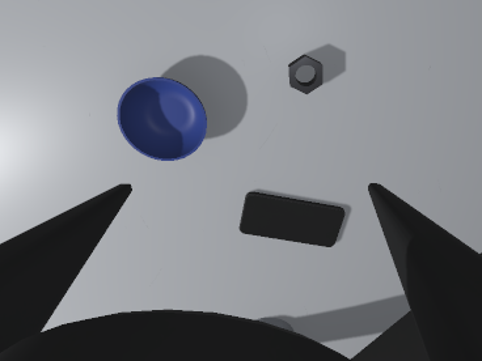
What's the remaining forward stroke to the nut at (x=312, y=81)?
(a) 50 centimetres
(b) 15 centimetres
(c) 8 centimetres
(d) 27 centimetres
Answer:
d
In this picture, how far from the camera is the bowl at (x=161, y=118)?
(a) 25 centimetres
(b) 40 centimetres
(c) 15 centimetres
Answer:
b
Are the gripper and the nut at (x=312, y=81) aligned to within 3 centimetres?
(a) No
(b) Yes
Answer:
a
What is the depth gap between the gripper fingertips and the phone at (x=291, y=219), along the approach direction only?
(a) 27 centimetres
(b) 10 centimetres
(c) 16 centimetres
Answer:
a
